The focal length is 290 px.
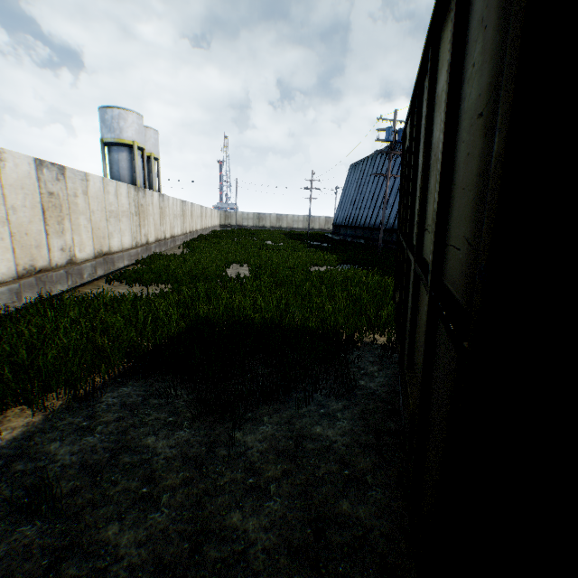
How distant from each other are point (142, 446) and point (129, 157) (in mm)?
35125

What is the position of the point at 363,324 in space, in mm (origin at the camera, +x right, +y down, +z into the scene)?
(1803, 863, 6992)

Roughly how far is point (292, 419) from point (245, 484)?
1.09 metres

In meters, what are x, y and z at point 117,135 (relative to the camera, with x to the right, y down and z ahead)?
(-17.43, -15.59, 29.44)

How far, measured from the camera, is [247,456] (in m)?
3.18

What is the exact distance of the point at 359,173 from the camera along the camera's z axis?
4103cm

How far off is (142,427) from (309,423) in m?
2.07

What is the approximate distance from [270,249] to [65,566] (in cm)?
1974

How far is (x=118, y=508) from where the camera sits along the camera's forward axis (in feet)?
8.38

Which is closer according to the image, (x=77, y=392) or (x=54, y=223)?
(x=77, y=392)

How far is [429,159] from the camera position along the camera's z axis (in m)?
2.19

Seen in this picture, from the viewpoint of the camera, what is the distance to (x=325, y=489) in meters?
2.83

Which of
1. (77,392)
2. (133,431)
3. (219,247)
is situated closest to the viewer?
(133,431)

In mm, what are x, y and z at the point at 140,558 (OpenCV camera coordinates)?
(-1128, 2046, 2193)

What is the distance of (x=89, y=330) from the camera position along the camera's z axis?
196 inches

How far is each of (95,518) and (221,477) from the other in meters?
1.07

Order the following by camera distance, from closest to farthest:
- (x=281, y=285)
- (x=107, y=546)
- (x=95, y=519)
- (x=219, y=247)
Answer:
(x=107, y=546)
(x=95, y=519)
(x=281, y=285)
(x=219, y=247)

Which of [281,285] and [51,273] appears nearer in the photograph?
[51,273]

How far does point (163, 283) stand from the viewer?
1052 centimetres

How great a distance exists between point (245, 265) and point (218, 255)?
5.49ft

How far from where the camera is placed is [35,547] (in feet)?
7.32

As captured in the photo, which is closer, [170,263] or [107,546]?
[107,546]

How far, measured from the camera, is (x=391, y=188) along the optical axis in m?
30.6
